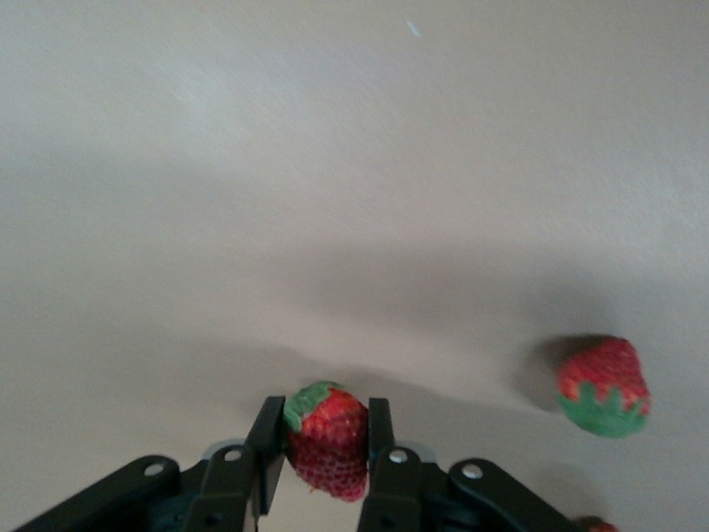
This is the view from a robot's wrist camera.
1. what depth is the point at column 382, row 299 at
Estimated at 18 centimeters.
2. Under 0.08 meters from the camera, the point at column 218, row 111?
no
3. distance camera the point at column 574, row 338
Depth: 17 centimeters.
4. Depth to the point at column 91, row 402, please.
Around 20 centimeters.
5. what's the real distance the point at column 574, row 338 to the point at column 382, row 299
I'd say 8 centimeters.
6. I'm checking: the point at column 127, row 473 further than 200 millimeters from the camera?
no
